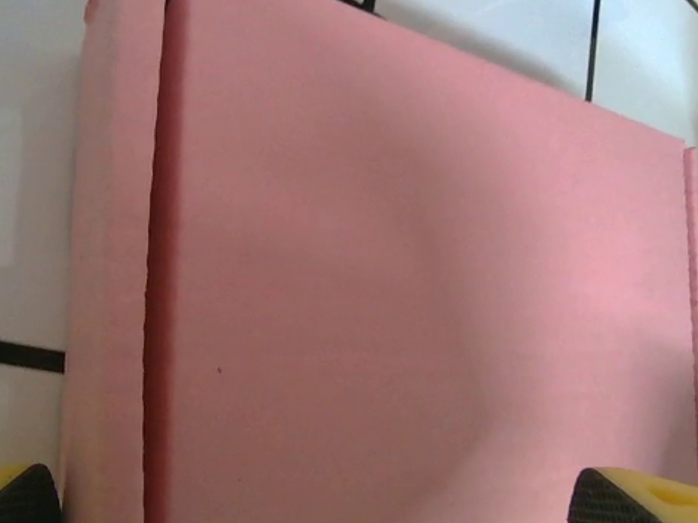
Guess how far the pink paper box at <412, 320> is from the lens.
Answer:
That's 10.1 cm.
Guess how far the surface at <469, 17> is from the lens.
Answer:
Roughly 18.0 cm.
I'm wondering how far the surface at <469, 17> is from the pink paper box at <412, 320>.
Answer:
Straight line: 11.7 cm.
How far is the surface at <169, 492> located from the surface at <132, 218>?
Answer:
It comes to 3.6 cm.
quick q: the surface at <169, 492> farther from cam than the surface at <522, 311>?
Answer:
no
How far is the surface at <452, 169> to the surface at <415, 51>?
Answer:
Looks like 2.2 cm.
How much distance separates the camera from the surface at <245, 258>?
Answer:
Approximately 8.2 cm.
